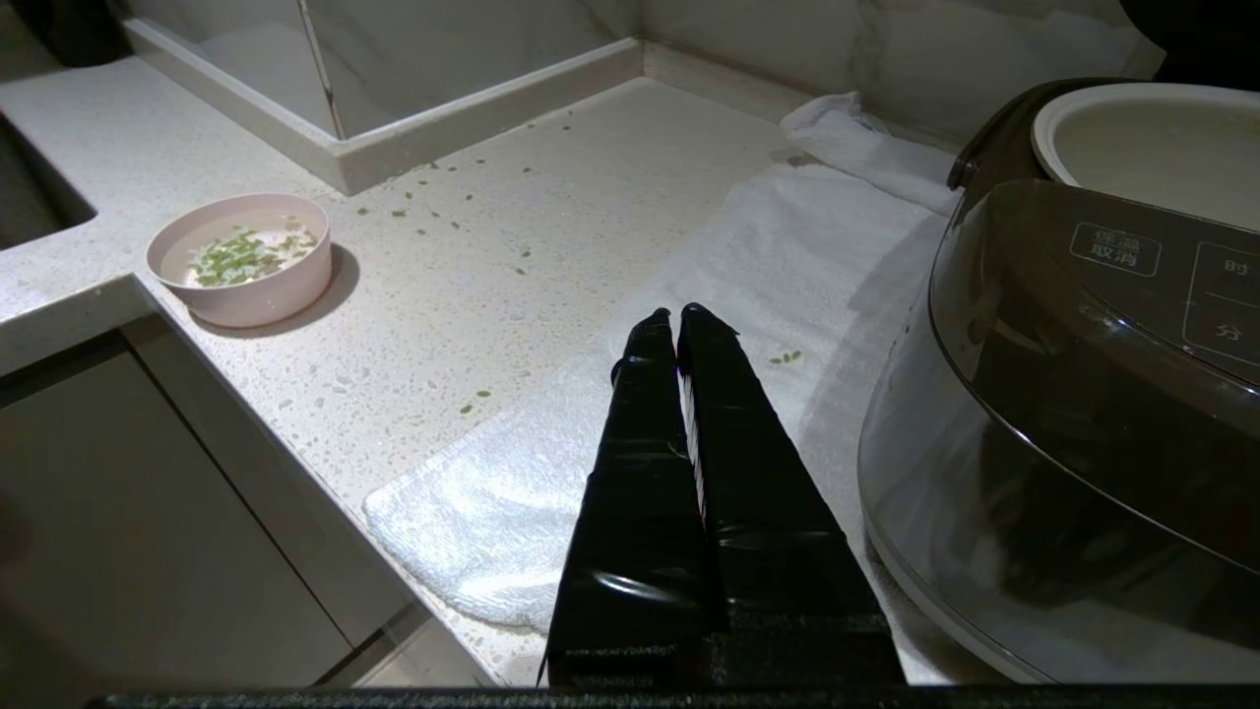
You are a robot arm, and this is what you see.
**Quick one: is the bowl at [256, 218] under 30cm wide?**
yes

